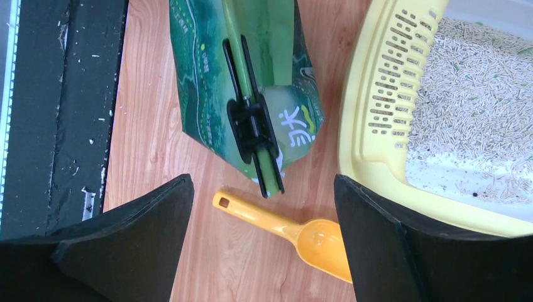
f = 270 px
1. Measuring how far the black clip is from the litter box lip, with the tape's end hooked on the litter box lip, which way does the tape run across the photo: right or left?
Left.
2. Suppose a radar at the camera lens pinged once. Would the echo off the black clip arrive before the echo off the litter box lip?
Yes.
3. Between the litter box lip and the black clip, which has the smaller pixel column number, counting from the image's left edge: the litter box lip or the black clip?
The black clip.
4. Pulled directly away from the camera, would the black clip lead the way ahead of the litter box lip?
No.
